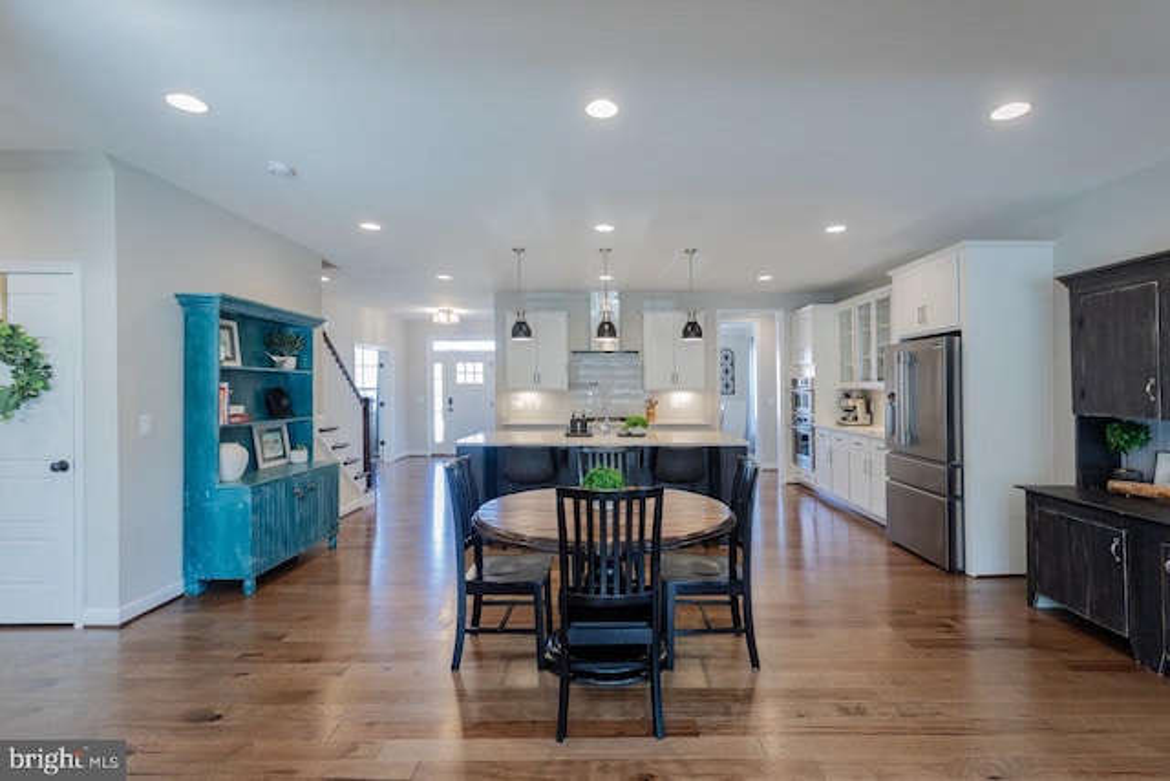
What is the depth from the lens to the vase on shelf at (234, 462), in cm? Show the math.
Opposite edges: (234, 442), (234, 482)
True size across the line of sight ≈ 27.8 cm
Apparent size = 482 − 442 = 40 px
Focal length ≈ 560 px
Distance = focal length × true size ÷ apparent size = 560 × 27.8 ÷ 40 = 389.2 cm
